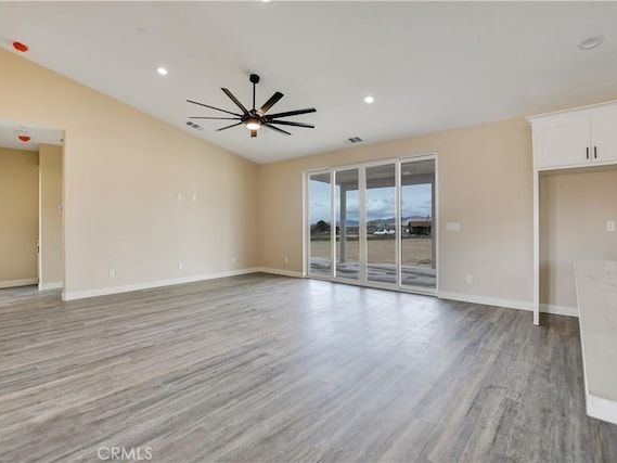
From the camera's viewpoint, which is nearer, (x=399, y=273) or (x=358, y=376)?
(x=358, y=376)

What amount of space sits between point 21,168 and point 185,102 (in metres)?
4.40

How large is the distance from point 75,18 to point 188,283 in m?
4.80

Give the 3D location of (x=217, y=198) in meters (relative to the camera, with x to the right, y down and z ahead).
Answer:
(-2.24, -0.80, 7.49)

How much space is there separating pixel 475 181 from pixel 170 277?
6.19 metres

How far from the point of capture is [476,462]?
64.8 inches

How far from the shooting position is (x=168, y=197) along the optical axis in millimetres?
6515

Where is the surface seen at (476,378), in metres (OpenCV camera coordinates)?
(1.39, 1.22, 2.52)

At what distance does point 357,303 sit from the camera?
4.99 meters

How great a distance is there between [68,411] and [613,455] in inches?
132

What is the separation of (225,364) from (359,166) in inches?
193

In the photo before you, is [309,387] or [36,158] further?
[36,158]

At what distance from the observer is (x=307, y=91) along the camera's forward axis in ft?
14.9

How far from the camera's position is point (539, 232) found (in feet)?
14.3

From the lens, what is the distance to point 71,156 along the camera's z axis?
5228 millimetres

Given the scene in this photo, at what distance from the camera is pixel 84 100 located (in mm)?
5330

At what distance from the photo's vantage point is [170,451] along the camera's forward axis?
67.8 inches

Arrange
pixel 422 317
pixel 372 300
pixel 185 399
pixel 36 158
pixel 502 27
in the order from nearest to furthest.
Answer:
pixel 185 399, pixel 502 27, pixel 422 317, pixel 372 300, pixel 36 158

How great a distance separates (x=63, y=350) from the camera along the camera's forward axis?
10.2 ft

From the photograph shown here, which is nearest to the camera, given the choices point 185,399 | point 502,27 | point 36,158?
point 185,399

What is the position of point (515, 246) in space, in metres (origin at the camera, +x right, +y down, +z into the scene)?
(3.14, 0.23, 4.62)

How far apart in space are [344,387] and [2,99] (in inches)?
247
